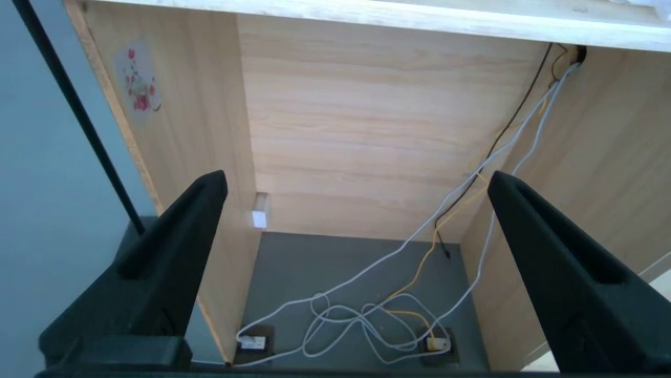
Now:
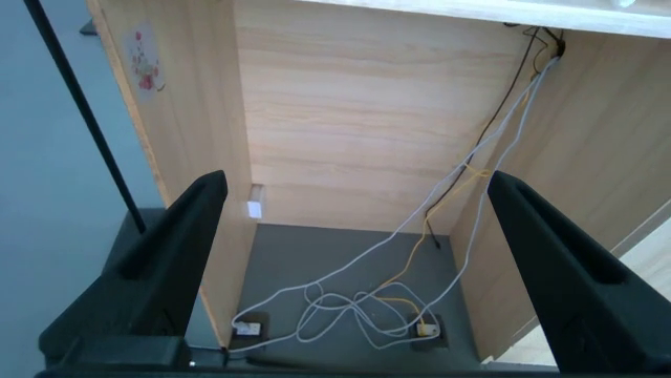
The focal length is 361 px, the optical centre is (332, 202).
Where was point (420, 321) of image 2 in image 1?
[431, 335]
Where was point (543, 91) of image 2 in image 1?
[562, 99]
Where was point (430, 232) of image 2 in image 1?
[440, 241]
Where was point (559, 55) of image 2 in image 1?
[579, 61]
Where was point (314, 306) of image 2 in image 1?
[320, 318]
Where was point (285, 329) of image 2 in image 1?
[291, 343]
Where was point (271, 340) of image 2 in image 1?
[276, 355]
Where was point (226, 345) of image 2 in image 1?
[231, 361]
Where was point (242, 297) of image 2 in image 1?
[247, 309]
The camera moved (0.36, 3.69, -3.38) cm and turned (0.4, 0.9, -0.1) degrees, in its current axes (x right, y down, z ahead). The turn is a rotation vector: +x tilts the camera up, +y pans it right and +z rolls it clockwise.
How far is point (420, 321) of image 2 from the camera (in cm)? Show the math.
Same point in image 1: (431, 335)
Lens distortion: small
With the camera's turn undone = (431, 335) rotated by (-0.4, -0.9, 0.1) degrees = (425, 337)
Disparity in y = 337 − 321 = 16 px
Pixels from centre = 337 − 202 = 135 px
Depth = (focal length × move down − pixels from centre × move ahead) / disparity = (361 × 3.69 − 135 × (-3.38)) / 16 = (1332.09 − (-456.3)) / 16 = 1788.39 / 16 = 111.8 cm
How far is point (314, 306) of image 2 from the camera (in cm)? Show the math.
Same point in image 1: (320, 318)
Lens distortion: small
With the camera's turn undone = (320, 318) rotated by (-0.4, -0.9, 0.1) degrees = (314, 321)
Disparity in y = 321 − 306 = 15 px
Pixels from centre = 321 − 202 = 119 px
Depth = (focal length × move down − pixels from centre × move ahead) / disparity = (361 × 3.69 − 119 × (-3.38)) / 15 = (1332.09 − (-402.22)) / 15 = 1734.31 / 15 = 115.6 cm
